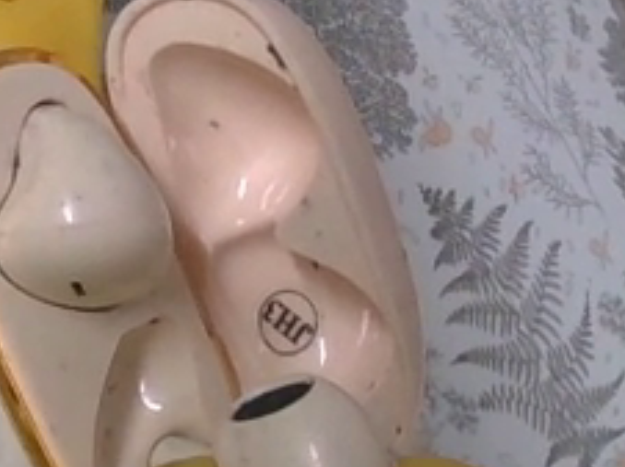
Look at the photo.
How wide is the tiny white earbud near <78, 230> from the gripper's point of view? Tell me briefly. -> Maybe 1.5 cm.
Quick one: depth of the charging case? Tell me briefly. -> 9.1 cm from the camera.
